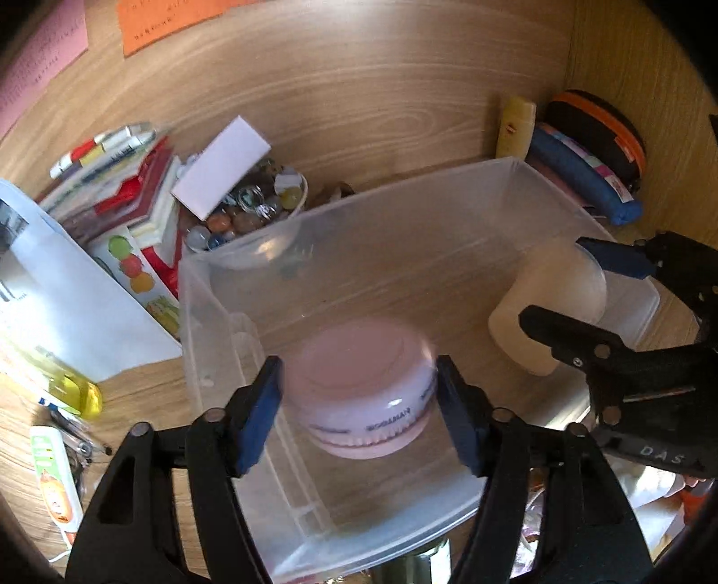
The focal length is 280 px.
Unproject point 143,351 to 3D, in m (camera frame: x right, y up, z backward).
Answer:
(-0.173, -0.049, -0.169)

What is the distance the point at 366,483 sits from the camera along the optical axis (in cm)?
13.0

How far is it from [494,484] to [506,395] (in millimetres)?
123

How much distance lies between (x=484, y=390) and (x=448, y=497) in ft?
0.23

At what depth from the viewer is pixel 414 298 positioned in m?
0.20

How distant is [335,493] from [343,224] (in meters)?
0.16

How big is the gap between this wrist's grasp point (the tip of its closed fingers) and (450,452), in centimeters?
8.0

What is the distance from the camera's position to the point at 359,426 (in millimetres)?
76

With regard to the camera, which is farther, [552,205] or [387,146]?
[387,146]

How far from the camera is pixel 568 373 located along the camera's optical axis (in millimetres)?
150

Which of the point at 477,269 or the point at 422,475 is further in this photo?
the point at 477,269

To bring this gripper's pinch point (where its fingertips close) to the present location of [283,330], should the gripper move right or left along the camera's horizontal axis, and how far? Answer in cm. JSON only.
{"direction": "left", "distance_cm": 5.3}

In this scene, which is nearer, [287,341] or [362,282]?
[287,341]

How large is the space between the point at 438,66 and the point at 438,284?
0.731ft

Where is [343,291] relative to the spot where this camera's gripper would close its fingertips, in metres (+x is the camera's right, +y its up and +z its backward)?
(-0.011, 0.034, -0.073)

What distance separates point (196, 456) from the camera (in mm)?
54

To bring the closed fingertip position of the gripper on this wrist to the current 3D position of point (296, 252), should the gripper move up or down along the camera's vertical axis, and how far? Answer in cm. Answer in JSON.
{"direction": "up", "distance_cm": 5.9}

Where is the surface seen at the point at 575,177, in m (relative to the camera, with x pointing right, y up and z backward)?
(0.245, 0.128, -0.220)

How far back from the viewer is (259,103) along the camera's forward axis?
0.18 metres

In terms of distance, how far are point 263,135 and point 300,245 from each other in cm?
13.0

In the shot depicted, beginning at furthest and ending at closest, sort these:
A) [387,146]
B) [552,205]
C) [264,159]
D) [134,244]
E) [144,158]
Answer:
[387,146], [264,159], [552,205], [134,244], [144,158]

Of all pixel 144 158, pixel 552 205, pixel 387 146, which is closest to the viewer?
pixel 144 158

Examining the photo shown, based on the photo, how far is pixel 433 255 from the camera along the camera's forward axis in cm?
21.8

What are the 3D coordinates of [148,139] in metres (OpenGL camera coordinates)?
(-0.129, 0.094, -0.113)

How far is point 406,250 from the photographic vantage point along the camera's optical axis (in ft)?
0.68

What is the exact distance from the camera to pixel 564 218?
15.7 centimetres

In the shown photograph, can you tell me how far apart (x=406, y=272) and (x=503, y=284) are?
0.08 m
